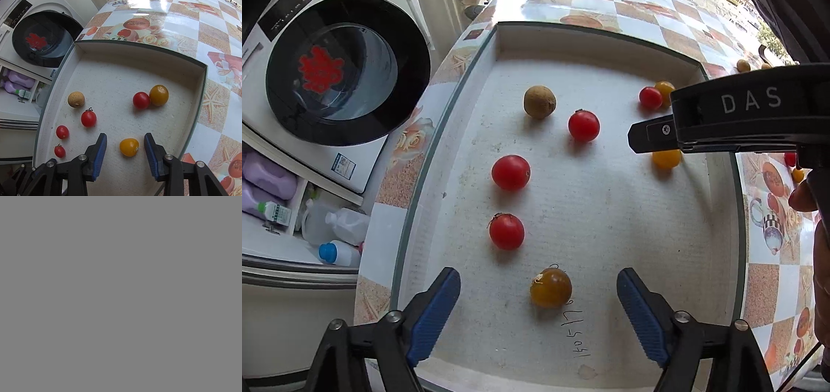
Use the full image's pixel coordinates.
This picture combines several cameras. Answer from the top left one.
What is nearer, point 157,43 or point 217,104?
point 217,104

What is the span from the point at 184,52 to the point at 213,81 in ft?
0.20

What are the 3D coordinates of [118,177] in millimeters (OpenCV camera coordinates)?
(-5, 105, 119)

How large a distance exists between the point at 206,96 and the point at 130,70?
0.11m

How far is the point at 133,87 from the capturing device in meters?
0.14

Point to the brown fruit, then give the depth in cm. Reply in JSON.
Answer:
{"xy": [76, 99], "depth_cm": 14.6}

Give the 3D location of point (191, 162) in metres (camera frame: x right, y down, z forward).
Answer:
(0.087, 0.077, 0.098)

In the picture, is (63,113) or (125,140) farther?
(63,113)

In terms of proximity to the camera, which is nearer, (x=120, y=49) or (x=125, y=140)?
(x=125, y=140)

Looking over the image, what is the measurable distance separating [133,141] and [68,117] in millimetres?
120

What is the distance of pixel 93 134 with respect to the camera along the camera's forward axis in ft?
0.48

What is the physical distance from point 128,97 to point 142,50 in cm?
6.4

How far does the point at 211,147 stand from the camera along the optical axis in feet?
0.30

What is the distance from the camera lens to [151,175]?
0.11m

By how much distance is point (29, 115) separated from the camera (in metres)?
0.52

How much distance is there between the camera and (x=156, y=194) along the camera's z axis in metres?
0.08

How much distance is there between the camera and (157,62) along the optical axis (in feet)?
0.44

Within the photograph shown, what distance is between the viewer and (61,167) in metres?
0.07

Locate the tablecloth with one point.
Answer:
(216, 7)
